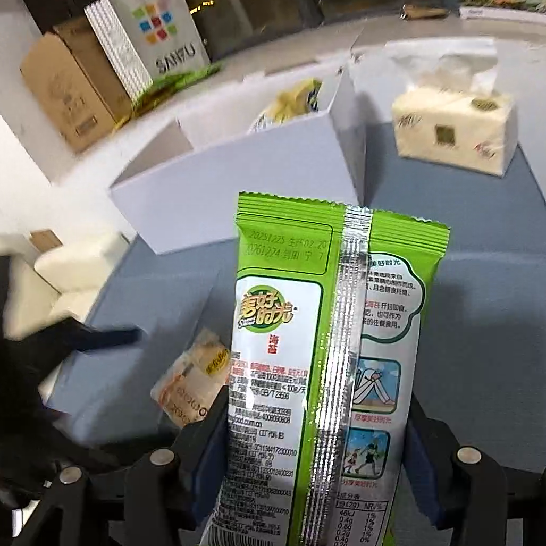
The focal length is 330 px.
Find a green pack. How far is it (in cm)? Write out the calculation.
Position in the image: (332, 283)
Edges: (229, 383), (407, 411)
Apparent size = sqrt((407 - 229)^2 + (411 - 383)^2) = 180 px
Physical size ≈ 5.8 cm
Distance from the camera = focal length * physical size / apparent size = 330 * 5.8 / 180 = 10.6 cm
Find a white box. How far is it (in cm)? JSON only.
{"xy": [178, 191], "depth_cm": 30.9}
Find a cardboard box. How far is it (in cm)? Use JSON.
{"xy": [80, 81], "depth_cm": 53.2}
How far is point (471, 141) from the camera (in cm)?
27.8
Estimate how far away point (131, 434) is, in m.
0.26
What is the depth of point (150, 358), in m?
0.30
